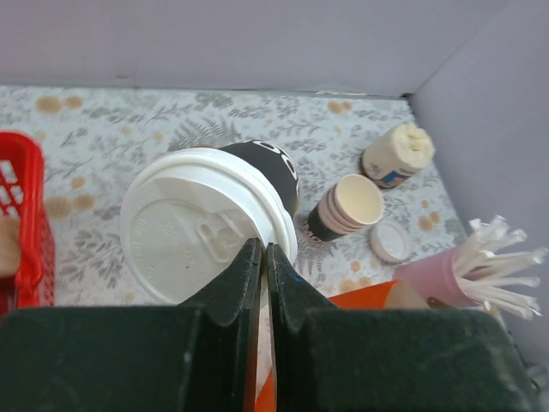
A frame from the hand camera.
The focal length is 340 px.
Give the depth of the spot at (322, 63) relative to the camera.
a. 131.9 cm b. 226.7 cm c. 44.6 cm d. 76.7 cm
d

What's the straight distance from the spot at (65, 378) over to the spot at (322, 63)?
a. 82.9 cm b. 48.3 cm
a

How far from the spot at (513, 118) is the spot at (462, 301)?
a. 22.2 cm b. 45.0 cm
b

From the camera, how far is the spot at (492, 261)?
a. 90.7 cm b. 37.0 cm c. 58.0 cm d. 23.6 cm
c

